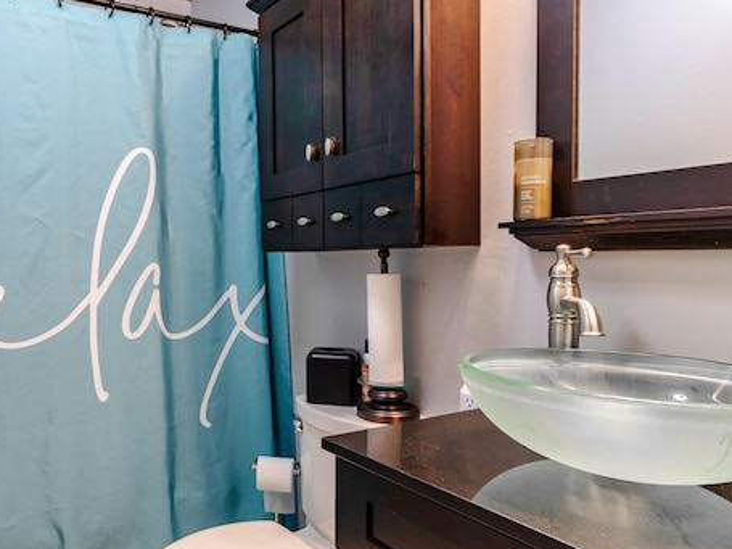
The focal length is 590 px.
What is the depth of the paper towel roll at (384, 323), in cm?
139.3
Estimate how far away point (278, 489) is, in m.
1.699
